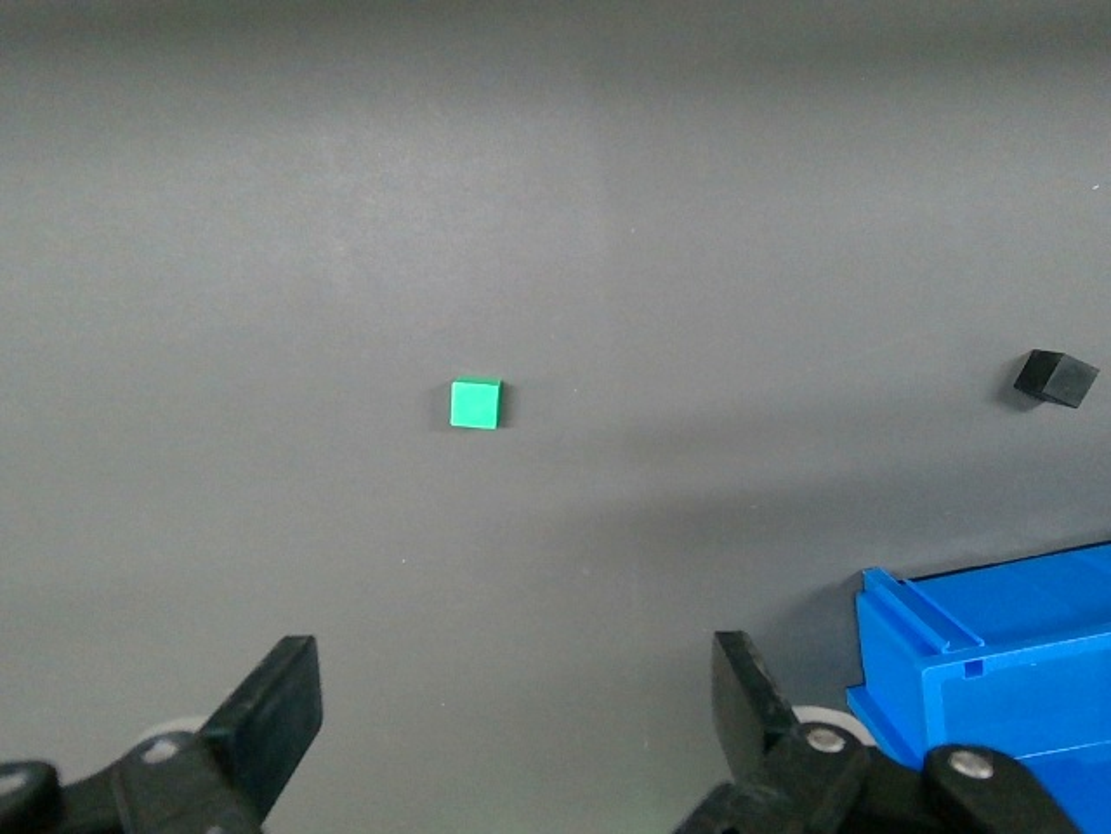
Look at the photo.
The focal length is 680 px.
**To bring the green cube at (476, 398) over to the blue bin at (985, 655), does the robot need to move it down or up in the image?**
down

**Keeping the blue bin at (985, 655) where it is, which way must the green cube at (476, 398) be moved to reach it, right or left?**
right

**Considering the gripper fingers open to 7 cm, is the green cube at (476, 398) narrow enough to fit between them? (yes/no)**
yes

